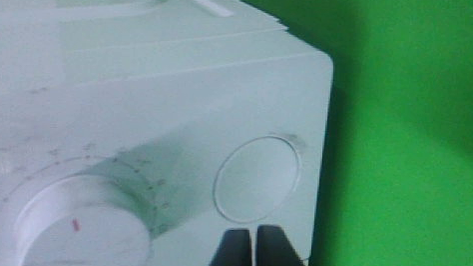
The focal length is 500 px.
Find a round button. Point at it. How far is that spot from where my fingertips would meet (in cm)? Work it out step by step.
Where the fingertips would meet: at (242, 263), depth ≈ 12.0 cm
Round button: at (257, 177), depth ≈ 18.0 cm
Ahead = object depth - fingertip depth = 18.0 - 12.0 = 6.0 cm
Right of the fingertips ≈ 0.6 cm
Down from the fingertips ≈ -1.6 cm
Distance = √(ahead² + right² + down²) = √(6.0² + 0.6² + (-1.6)²) = 6.2 cm
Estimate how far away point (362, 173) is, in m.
0.192
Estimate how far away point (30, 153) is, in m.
0.139
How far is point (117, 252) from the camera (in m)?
0.146
